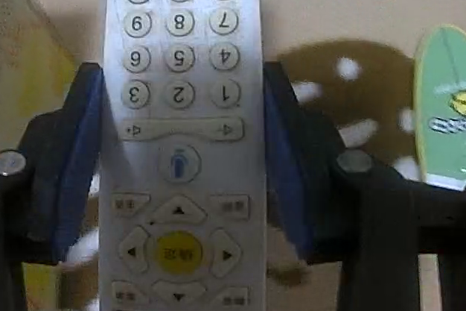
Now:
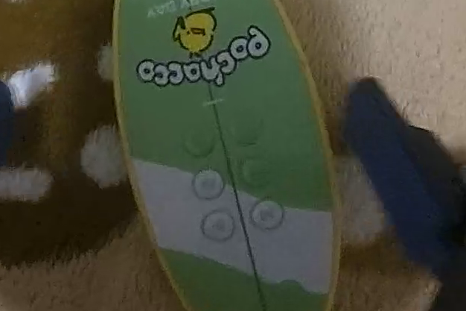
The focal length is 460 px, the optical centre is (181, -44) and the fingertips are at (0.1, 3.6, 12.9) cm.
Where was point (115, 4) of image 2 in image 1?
[415, 84]
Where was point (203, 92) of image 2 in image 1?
out of view
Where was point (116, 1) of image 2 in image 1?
[416, 83]
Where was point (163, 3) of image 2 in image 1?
[444, 85]
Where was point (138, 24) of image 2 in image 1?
[430, 96]
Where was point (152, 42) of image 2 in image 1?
[438, 107]
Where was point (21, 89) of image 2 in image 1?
[352, 135]
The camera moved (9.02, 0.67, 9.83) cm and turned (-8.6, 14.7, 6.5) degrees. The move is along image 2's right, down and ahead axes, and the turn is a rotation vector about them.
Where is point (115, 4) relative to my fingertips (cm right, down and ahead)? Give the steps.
Same point in image 1: (415, 84)
Lens distortion: too large to triangulate
Depth by eye ~ 14.7 cm
Right of the camera = (x - centre x) * depth / focal length = (115 - 181) * 14.7 / 460 = -2.1 cm
Down from the camera = (y - centre y) * depth / focal length = (4 - (-44)) * 14.7 / 460 = 1.5 cm
Offset = (right, down, depth) - fingertips = (-2.1, 1.5, 14.7) - (0.1, 3.6, 12.9) = (-2.2, -2.1, 1.8) cm
Between the fingers? no
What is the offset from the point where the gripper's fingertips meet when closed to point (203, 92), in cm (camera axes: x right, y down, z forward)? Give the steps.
Same point in image 1: out of view, so can't triangulate
Depth by eye ~ 12.3 cm
Right of the camera = (x - centre x) * depth / focal length = (203 - 181) * 12.3 / 460 = 0.6 cm
Down from the camera = (y - centre y) * depth / focal length = (92 - (-44)) * 12.3 / 460 = 3.6 cm
Offset = (right, down, depth) - fingertips = (0.6, 3.6, 12.3) - (0.1, 3.6, 12.9) = (0.5, 0.0, -0.6) cm
Between the fingers? yes
